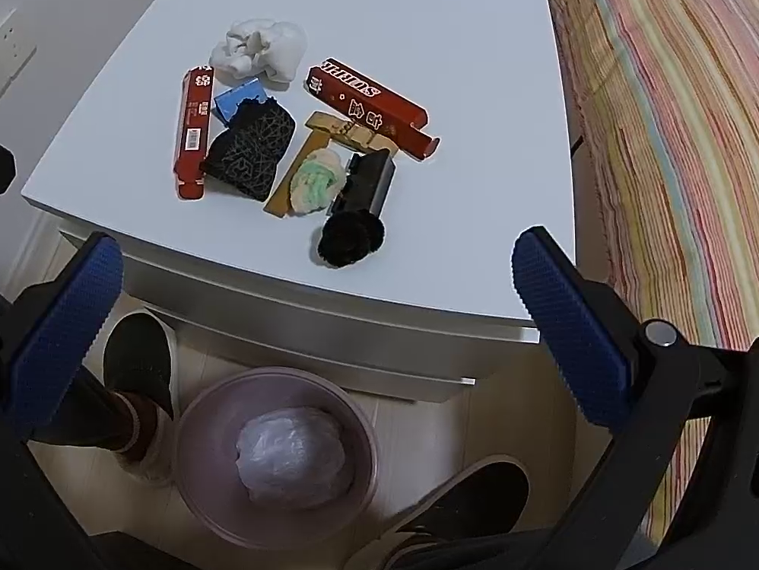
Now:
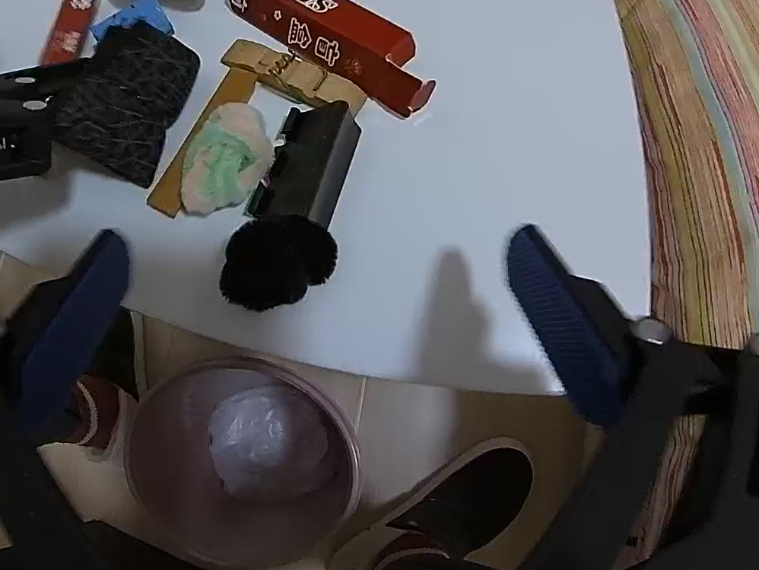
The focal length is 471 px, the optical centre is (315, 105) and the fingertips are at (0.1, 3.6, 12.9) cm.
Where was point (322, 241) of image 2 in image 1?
[377, 224]
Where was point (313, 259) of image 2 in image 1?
[372, 234]
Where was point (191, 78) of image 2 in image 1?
[290, 135]
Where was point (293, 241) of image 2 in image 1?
[363, 221]
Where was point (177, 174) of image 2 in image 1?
[286, 191]
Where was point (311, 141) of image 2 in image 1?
[366, 173]
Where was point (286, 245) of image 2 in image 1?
[359, 223]
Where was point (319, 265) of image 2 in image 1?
[375, 239]
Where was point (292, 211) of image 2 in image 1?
[360, 208]
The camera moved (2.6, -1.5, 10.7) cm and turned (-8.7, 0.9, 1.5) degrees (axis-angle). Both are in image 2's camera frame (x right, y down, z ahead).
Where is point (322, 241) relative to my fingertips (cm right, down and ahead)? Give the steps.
Match in image 1: (377, 224)
Lens distortion: small
Corrected for the turn = (377, 224) rotated by (8.7, -0.9, -1.5) degrees = (370, 149)
Disparity in y = 149 − 241 = -92 px
Pixels from centre = 149 − 105 = 44 px
Depth = (focal length × move down − pixels from centre × move ahead) ÷ disparity = (471 × (-1.5) − 44 × 10.7) ÷ (-92) = (-706.5 − 470.8) ÷ (-92) = -1177.3 ÷ (-92) = 12.8 cm
Right of the camera = (x − centre x) × depth ÷ focal length = (322 − 315) × 12.8 ÷ 471 = 0.2 cm
Down from the camera = (y − centre y) × depth ÷ focal length = (241 − 105) × 12.8 ÷ 471 = 3.7 cm
From the fingertips = (right, down, depth) − fingertips = (0.2, 3.7, 12.8) − (0.1, 3.6, 12.9) = (0.1, 0.1, -0.1) cm
Is that point where the fingertips would close? yes
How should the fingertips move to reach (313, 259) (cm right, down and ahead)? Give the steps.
Match in image 1: (372, 234)
Lens distortion: small
Corrected for the turn = (372, 234) rotated by (8.7, -0.9, -1.5) degrees = (365, 158)
Disparity in y = 158 − 259 = -101 px
Pixels from centre = 158 − 105 = 53 px
Depth = (focal length × move down − pixels from centre × move ahead) ÷ disparity = (471 × (-1.5) − 53 × 10.7) ÷ (-101) = (-706.5 − 567.1) ÷ (-101) = -1273.6 ÷ (-101) = 12.6 cm
Right of the camera ≈ -0.1 cm
Down from the camera ≈ 4.3 cm
From the fingertips = (right, down, depth) − fingertips = (-0.1, 4.3, 12.6) − (0.1, 3.6, 12.9) = (-0.2, 0.7, -0.3) cm
Is that point where the fingertips would close? yes
